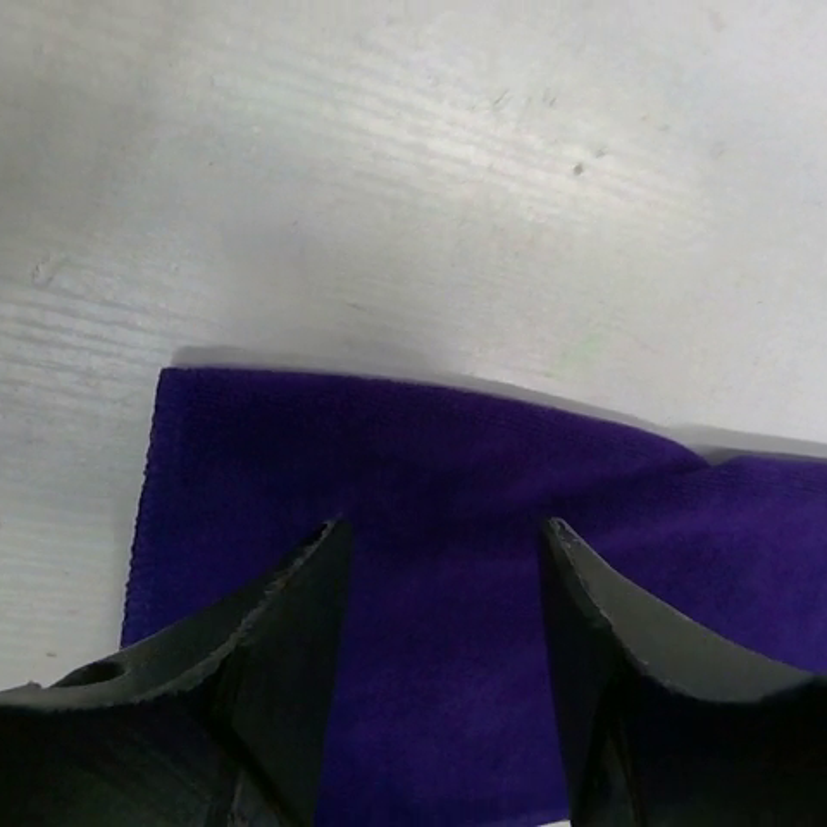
Q: Which direction, left or right, aligns the end effector with the dark purple towel near (822, 564)?
A. right
B. left
A: A
Q: Along the approach direction, how far must the gripper still advance to reach the dark purple towel near (822, 564)?
A. 1.4 in
B. 0.4 in
C. 0.2 in
D. 0.7 in
A: A
